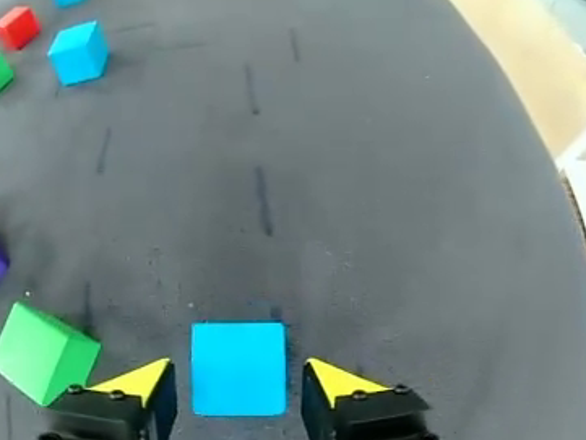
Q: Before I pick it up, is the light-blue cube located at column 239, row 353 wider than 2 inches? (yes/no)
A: No.
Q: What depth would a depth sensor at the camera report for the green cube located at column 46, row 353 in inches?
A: The green cube located at column 46, row 353 sits about 4.0 inches away.
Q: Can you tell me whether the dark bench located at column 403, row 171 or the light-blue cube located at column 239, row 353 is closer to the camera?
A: The light-blue cube is in front.
